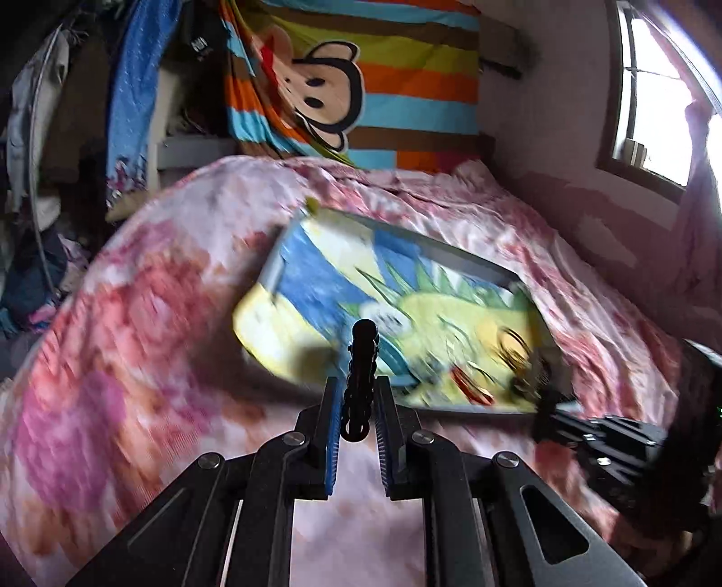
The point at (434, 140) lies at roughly 136.5 centimeters from the camera.
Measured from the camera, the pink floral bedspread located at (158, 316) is 22.1 centimeters away.
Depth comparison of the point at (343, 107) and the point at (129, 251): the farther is the point at (343, 107).
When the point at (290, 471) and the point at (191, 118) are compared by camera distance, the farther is the point at (191, 118).
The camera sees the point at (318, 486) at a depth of 6.1 centimeters.
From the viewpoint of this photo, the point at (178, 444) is 13.9 centimeters away.
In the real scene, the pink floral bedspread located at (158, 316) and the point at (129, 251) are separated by 14.5 centimeters, point to point.
